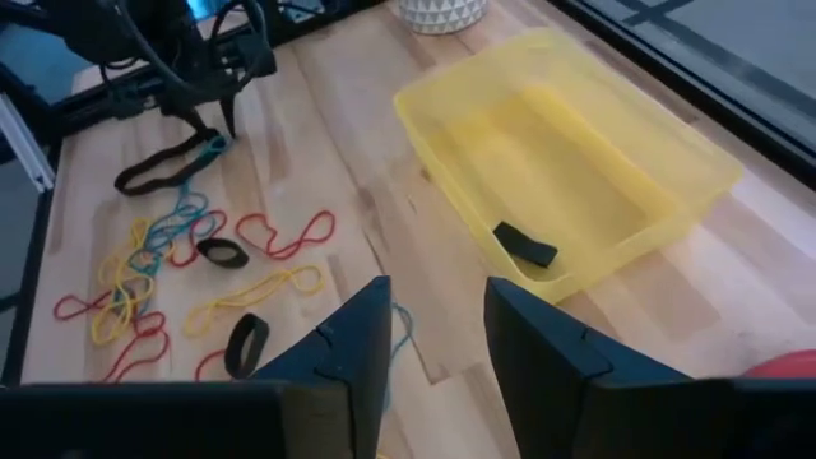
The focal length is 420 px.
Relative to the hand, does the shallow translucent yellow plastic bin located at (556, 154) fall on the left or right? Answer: right
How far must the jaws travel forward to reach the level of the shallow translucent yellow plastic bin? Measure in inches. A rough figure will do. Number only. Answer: 13
